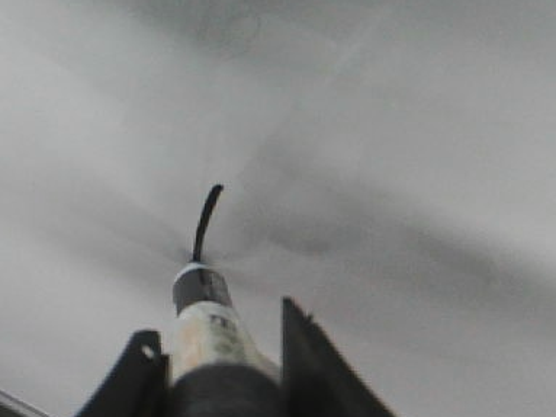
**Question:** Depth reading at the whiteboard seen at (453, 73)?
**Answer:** 140 mm.

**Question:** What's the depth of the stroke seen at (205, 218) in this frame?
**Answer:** It's 203 mm away.

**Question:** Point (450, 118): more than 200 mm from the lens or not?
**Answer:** no

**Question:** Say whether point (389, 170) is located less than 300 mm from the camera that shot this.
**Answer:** yes

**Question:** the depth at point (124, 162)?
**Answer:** 196 mm.

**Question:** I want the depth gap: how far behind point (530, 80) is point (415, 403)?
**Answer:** Estimated 96 mm.

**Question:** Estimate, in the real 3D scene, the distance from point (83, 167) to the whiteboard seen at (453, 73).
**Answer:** I'd say 112 mm.

